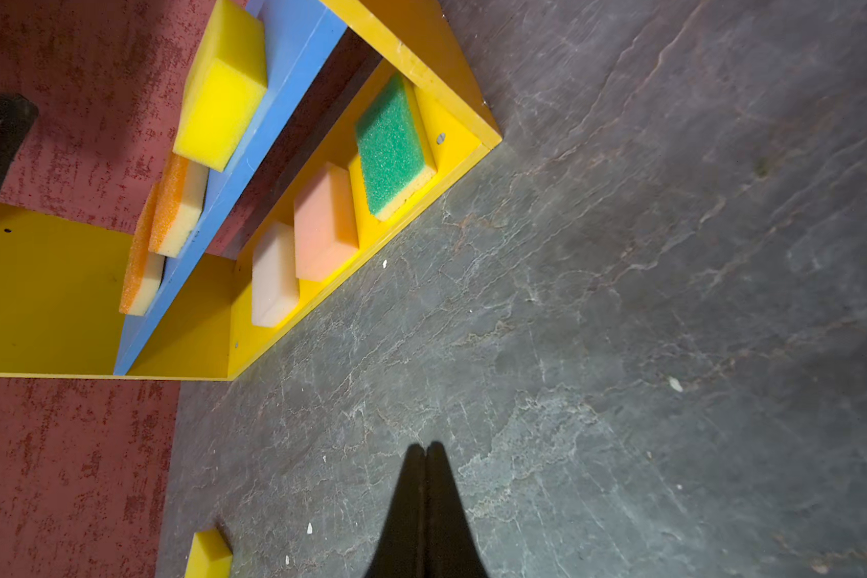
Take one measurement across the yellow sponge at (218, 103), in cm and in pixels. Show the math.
Real span ~ 9.7 cm
Endpoints: (196, 161), (252, 16)
Span in the image = sqrt((252 - 196)**2 + (161 - 16)**2) = 155 px
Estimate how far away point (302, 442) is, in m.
0.36
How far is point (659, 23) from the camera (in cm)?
19.8
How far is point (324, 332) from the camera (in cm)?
37.6
